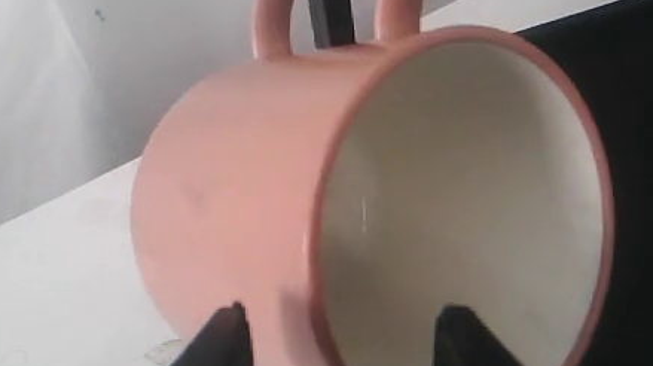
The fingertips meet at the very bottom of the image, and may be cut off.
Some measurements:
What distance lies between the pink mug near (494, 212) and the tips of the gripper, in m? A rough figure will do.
0.08m away.
